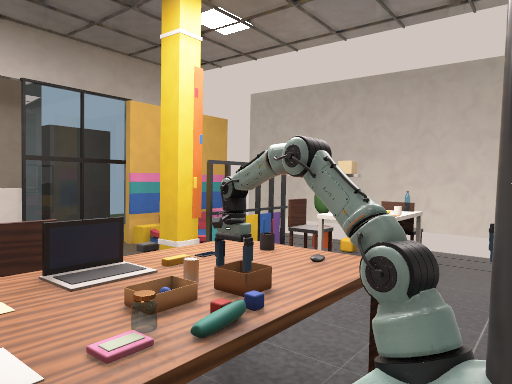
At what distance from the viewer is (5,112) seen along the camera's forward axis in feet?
23.600

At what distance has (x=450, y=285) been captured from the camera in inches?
167.67

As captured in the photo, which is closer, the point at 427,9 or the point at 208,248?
the point at 208,248

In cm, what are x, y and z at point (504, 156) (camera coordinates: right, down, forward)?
(35.0, -5.0, 53.9)

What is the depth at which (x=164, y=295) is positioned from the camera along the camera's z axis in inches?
46.69

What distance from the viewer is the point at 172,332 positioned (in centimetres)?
102.8

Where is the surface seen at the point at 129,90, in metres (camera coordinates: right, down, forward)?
(-2.615, -2.099, 7.901)

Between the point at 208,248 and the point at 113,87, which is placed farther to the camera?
the point at 113,87

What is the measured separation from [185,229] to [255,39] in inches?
153.60

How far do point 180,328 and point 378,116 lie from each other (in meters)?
9.058

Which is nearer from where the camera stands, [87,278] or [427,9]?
[87,278]

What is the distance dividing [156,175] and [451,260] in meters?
4.957

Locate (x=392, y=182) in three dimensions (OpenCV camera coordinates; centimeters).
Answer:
(324.0, -22.6, 907.1)

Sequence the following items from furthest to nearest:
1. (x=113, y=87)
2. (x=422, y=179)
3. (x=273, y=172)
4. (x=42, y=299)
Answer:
(x=422, y=179) → (x=113, y=87) → (x=42, y=299) → (x=273, y=172)

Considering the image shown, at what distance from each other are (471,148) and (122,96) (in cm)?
733.2

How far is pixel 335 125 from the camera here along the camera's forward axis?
9947mm

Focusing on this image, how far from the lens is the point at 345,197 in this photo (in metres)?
0.744

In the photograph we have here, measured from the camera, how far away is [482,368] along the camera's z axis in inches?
21.35

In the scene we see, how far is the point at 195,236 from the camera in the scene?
201.76 inches

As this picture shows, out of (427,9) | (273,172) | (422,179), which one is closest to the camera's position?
(273,172)

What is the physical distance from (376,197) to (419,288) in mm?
9086

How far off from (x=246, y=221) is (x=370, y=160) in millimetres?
4928

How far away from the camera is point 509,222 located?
1.708ft
